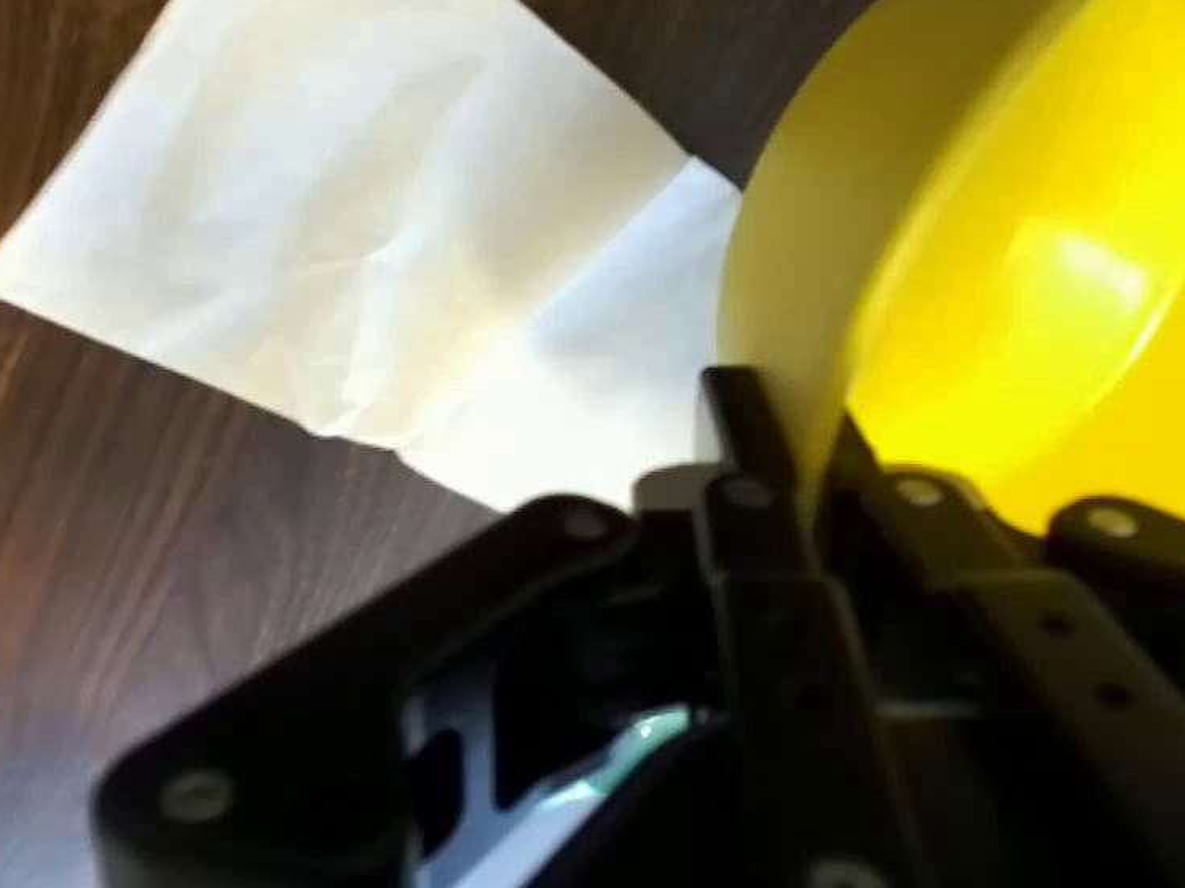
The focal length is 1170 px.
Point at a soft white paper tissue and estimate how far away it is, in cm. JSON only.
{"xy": [372, 220], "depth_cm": 28.4}
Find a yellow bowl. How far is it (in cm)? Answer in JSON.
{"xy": [1145, 260], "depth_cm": 22.9}
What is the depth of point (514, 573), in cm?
11.1
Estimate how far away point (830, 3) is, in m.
0.296
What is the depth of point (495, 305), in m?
0.312
